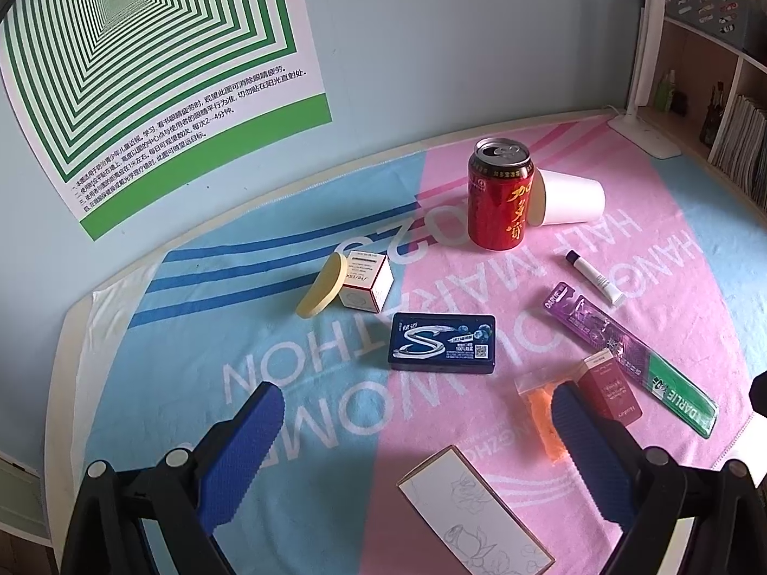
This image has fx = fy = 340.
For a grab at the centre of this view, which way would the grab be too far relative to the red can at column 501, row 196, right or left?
Left.
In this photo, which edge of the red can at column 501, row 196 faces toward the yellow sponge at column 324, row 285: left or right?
Left.
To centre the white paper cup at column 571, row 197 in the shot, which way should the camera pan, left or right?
Right.
